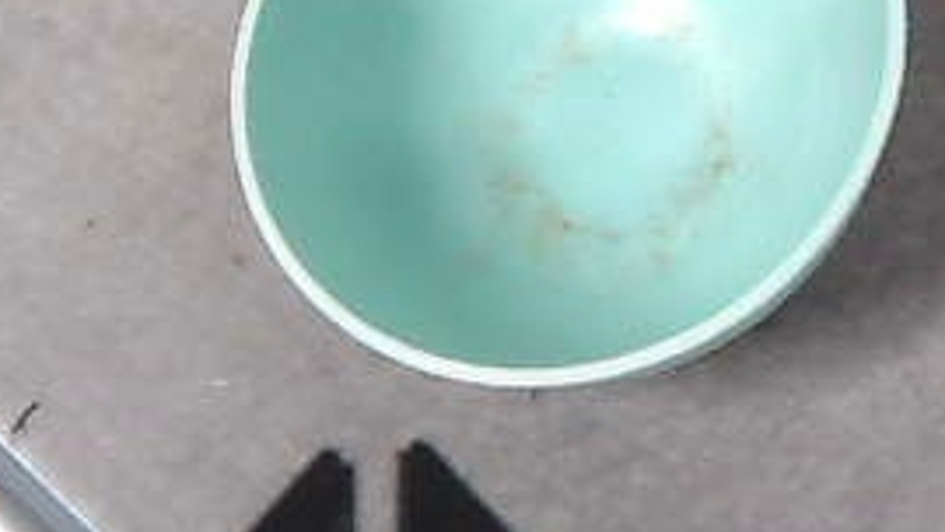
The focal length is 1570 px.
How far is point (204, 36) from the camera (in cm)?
37.1
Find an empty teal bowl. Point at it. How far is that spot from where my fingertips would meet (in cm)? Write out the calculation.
Where the fingertips would meet: at (380, 499), depth ≈ 12.3 cm
Empty teal bowl: at (575, 68), depth ≈ 32.8 cm
Ahead = object depth − fingertip depth = 32.8 − 12.3 = 20.5 cm
Right of the fingertips ≈ 4.2 cm
Down from the fingertips ≈ -4.1 cm
Straight-line distance = √(ahead² + right² + down²) = √(20.5² + 4.2² + (-4.1)²) = 21.3 cm
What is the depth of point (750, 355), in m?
0.300
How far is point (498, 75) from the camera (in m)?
0.331
